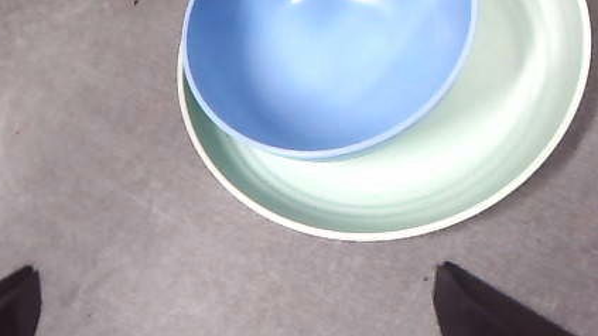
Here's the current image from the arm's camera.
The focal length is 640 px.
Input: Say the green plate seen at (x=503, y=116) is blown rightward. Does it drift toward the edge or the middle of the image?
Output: The edge
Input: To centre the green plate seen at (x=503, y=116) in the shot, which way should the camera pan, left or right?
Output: Right
